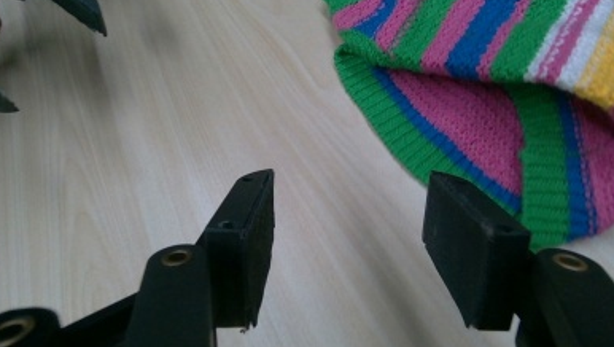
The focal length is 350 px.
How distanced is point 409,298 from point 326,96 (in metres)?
0.11

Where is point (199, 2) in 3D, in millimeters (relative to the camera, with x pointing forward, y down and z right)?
(257, -128, -80)

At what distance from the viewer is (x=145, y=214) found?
195 mm

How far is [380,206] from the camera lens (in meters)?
0.16

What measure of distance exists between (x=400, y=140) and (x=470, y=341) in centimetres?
9.1

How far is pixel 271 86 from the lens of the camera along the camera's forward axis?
0.677 ft

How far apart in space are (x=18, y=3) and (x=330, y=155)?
0.35 m

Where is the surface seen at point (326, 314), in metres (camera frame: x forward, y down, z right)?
(0.149, 0.060, 0.009)

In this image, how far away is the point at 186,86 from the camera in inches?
8.89

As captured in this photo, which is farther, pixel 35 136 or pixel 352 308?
pixel 35 136

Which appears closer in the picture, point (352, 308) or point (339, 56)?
point (352, 308)

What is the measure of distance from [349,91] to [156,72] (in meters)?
0.14

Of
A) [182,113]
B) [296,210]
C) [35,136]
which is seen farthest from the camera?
[35,136]

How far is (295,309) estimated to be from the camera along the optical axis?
0.502 ft

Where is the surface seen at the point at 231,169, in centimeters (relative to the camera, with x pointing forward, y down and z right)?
(19.1, -0.2, -4.1)

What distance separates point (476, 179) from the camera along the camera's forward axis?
148mm

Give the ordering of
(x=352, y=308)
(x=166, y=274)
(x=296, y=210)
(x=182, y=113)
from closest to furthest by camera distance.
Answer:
(x=166, y=274) < (x=352, y=308) < (x=296, y=210) < (x=182, y=113)

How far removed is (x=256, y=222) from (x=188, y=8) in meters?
0.23

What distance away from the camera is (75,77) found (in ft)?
0.86

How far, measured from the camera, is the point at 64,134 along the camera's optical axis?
0.24 m

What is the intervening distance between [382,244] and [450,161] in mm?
49

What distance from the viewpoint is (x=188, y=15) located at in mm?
255

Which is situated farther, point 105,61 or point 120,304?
point 105,61
